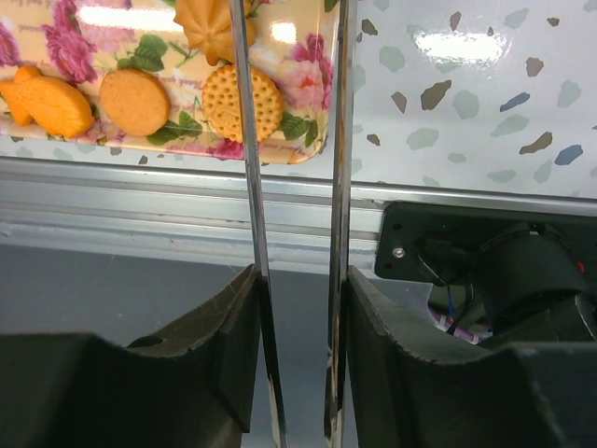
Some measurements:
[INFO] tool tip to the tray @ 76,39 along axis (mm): 138
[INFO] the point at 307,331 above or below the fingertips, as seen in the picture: below
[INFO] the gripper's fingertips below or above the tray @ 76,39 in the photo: below
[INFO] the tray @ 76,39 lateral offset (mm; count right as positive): -133
